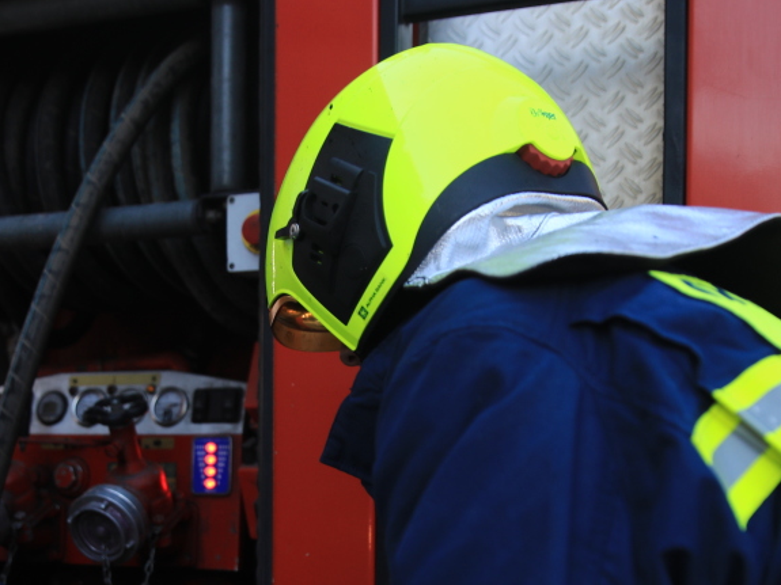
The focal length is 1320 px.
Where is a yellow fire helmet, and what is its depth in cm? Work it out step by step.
Position in the image: (404, 185)
Opposite edges: (270, 303), (526, 78)
Apparent size = √((526 - 270)² + (303 - 78)²) = 341 px
Real size ≈ 26.2 cm
Distance from the camera = focal length × real size / apparent size = 1320 × 26.2 / 341 = 101.4 cm
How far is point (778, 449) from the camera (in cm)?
75.3
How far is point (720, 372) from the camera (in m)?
0.776
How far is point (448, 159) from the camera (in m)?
0.981
